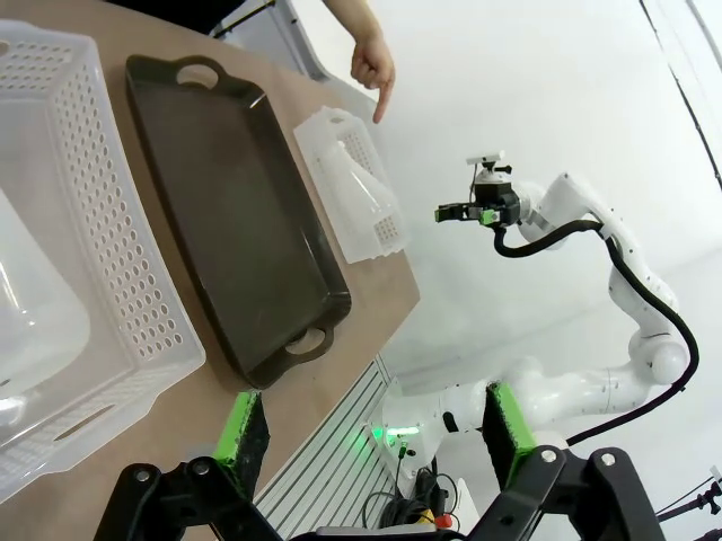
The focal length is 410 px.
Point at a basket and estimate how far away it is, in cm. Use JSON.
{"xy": [342, 160], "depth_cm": 67.9}
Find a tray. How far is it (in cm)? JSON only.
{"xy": [264, 271], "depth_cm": 49.8}
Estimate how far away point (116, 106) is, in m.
0.35
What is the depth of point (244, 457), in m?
0.10
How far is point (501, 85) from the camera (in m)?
1.45
